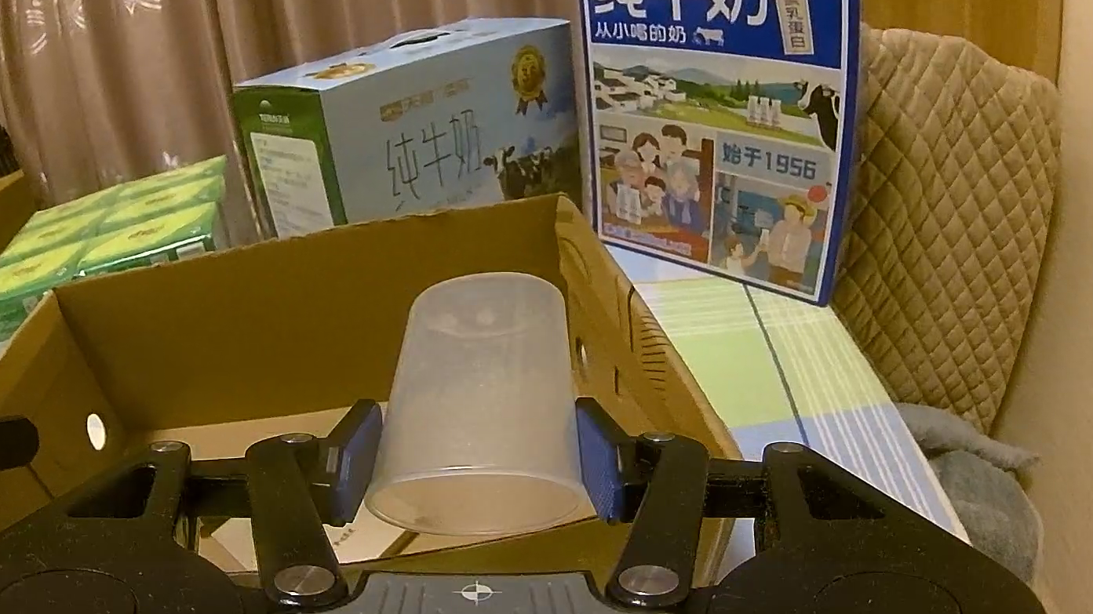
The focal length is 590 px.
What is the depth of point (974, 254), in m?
0.478
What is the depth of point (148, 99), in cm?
136.2
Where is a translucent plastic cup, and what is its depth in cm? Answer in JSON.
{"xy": [479, 441], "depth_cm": 11.5}
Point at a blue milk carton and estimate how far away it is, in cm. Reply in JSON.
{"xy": [453, 115], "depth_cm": 41.8}
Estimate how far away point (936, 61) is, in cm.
41.7
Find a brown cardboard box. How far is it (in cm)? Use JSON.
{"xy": [209, 349], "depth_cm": 34.5}
